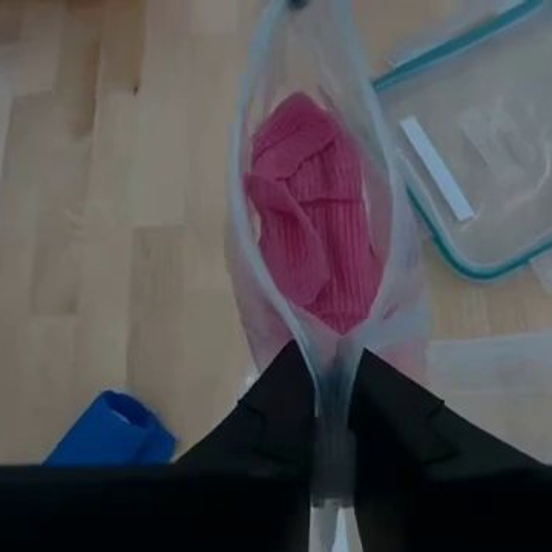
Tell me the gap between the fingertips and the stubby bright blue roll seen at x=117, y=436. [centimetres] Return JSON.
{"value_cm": 25.4}
